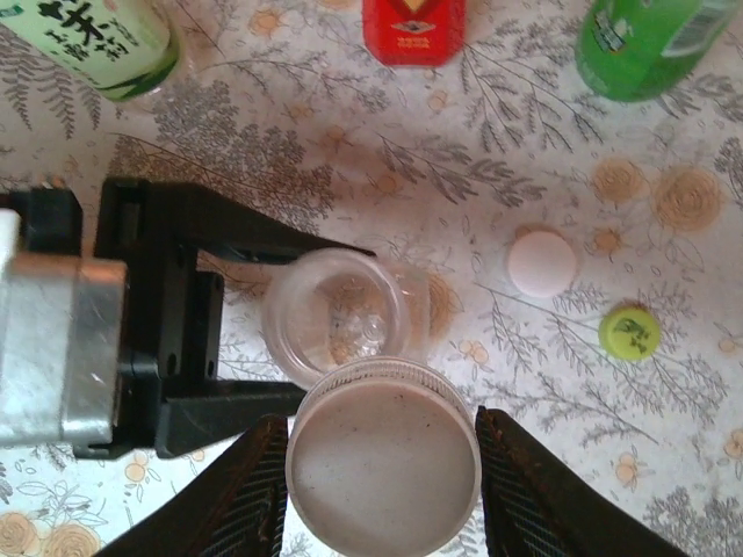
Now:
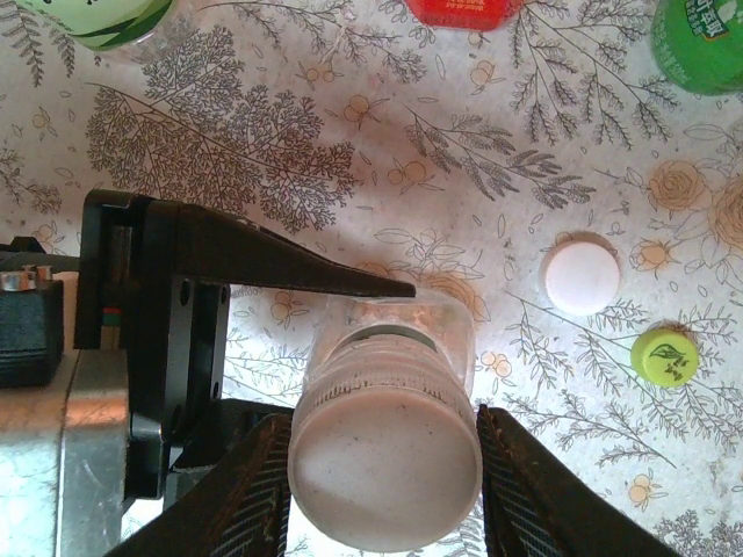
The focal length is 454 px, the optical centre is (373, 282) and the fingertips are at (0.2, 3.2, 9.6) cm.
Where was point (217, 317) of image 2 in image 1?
[211, 301]
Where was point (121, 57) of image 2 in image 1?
[138, 110]
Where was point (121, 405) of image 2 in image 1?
[121, 269]
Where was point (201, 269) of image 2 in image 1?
[193, 230]
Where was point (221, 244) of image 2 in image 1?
[211, 208]
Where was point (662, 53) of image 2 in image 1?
[584, 71]
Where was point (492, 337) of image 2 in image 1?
[467, 326]
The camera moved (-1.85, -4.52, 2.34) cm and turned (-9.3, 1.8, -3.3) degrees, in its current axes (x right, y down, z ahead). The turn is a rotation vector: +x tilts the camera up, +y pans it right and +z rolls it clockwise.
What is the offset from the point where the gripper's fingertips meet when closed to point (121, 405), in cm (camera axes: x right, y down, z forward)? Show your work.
In image 1: (121, 269)
Lens distortion: small
Corrected for the turn = (121, 269) rotated by (9.3, -1.8, 3.3) degrees = (100, 178)
Disparity in y = 178 − 405 = -227 px
Pixels from centre = 178 − 282 = -104 px
Depth = (focal length × move down − pixels from centre × move ahead) ÷ disparity = (454 × (-4.52) − (-104) × 2.34) ÷ (-227) = (-2052.08 − (-243.36)) ÷ (-227) = -1808.72 ÷ (-227) = 8.0 cm
Right of the camera = (x − centre x) × depth ÷ focal length = (121 − 373) × 8.0 ÷ 454 = -4.4 cm
Down from the camera = (y − centre y) × depth ÷ focal length = (405 − 282) × 8.0 ÷ 454 = 2.2 cm
Offset = (right, down, depth) − fingertips = (-4.4, 2.2, 8.0) − (0.2, 3.2, 9.6) = (-4.6, -1.0, -1.6) cm
If I closed now, would that point be between the fingertips? maybe
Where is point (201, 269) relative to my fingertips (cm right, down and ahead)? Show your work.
In image 1: (193, 230)
Lens distortion: small
Corrected for the turn = (193, 230) rotated by (9.3, -1.8, 3.3) degrees = (175, 141)
Disparity in y = 141 − 269 = -128 px
Pixels from centre = 141 − 282 = -141 px
Depth = (focal length × move down − pixels from centre × move ahead) ÷ disparity = (454 × (-4.52) − (-141) × 2.34) ÷ (-128) = (-2052.08 − (-329.94)) ÷ (-128) = -1722.14 ÷ (-128) = 13.5 cm
Right of the camera = (x − centre x) × depth ÷ focal length = (201 − 373) × 13.5 ÷ 454 = -5.1 cm
Down from the camera = (y − centre y) × depth ÷ focal length = (269 − 282) × 13.5 ÷ 454 = -0.4 cm
Offset = (right, down, depth) − fingertips = (-5.1, -0.4, 13.5) − (0.2, 3.2, 9.6) = (-5.3, -3.6, 3.9) cm
If I closed now, would that point be between the fingertips? no
